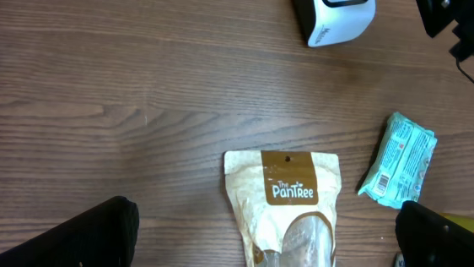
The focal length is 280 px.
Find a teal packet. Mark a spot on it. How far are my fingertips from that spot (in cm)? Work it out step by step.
Where the fingertips would meet: pixel (262, 212), depth ~ 9.5 cm
Teal packet: pixel (392, 185), depth ~ 35.8 cm
Ahead = object depth - fingertip depth = 35.8 - 9.5 = 26.3 cm
Right of the fingertips ~ 16.9 cm
Down from the fingertips ~ 5.8 cm
Total distance = sqrt(ahead**2 + right**2 + down**2) = sqrt(26.3**2 + 16.9**2 + 5.8**2) = 31.8 cm
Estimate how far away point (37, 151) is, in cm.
29.0
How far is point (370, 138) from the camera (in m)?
0.389
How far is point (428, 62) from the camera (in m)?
0.438
